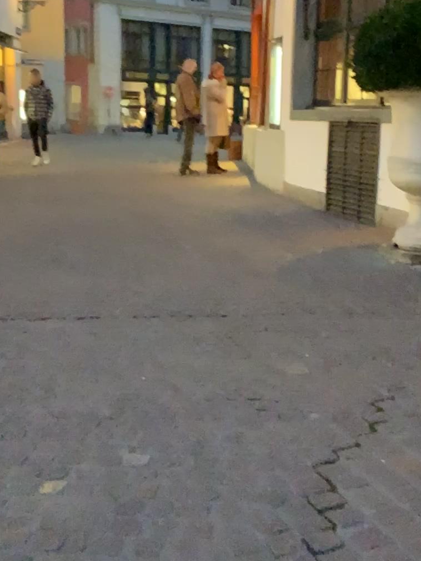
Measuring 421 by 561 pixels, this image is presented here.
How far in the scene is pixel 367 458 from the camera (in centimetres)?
298

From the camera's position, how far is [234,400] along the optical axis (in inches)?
141

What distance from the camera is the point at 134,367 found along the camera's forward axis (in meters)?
4.03

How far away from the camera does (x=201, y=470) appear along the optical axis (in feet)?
9.73

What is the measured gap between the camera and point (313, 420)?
3.32 m

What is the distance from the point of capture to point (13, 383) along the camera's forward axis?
3.89 metres

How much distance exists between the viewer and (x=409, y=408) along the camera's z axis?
11.1 ft
